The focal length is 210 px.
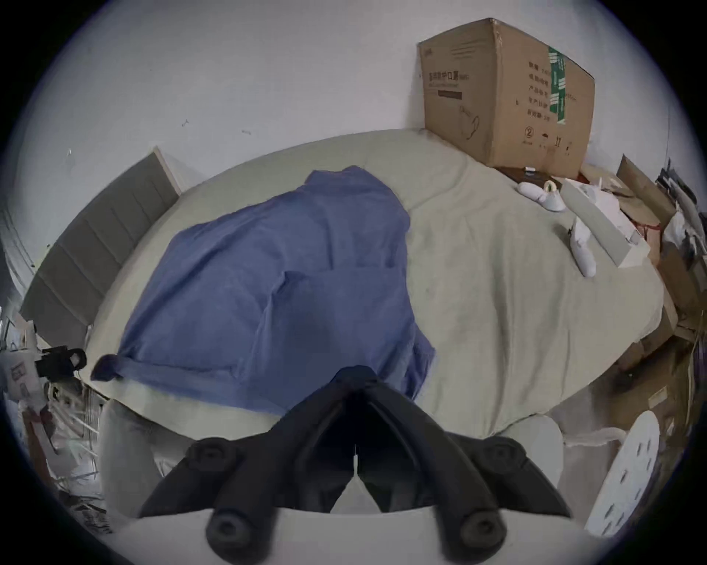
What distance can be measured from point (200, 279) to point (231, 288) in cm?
9.7

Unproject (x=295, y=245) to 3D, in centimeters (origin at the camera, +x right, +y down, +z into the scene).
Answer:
(-9.4, -6.1, 32.7)

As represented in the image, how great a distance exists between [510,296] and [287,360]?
0.280 meters

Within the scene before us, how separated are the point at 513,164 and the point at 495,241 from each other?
1.528ft

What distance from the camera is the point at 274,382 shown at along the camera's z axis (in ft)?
0.600

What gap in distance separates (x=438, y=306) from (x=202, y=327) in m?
0.326

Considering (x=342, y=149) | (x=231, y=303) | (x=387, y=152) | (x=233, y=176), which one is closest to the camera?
(x=231, y=303)

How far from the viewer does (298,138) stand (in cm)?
89.3

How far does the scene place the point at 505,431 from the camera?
138mm

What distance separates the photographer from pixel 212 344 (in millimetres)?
233

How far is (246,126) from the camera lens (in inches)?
31.02

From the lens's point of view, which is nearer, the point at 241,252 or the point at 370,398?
the point at 370,398

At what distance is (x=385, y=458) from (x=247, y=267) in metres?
0.325

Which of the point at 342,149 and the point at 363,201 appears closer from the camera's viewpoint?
the point at 363,201

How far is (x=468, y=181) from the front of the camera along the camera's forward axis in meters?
0.423

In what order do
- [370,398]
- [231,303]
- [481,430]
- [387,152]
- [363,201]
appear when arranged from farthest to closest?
[387,152] > [363,201] > [231,303] > [481,430] > [370,398]

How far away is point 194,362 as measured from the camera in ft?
0.718

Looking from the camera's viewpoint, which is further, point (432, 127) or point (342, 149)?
point (432, 127)

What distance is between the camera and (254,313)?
10.08 inches

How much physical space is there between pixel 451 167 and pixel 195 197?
41.20 inches

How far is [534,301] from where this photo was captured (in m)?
0.212

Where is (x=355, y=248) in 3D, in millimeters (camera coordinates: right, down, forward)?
(3, -51, 305)

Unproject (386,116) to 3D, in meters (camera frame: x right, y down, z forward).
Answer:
(0.167, -0.843, 0.836)
